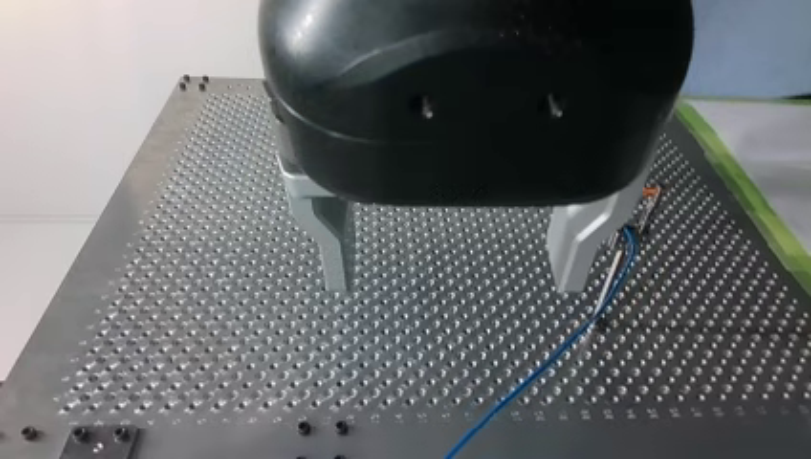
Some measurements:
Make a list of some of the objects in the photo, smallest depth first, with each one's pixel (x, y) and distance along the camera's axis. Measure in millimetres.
black screw: [81, 435]; 451 mm
black screw: [121, 435]; 454 mm
green tape: [787, 247]; 696 mm

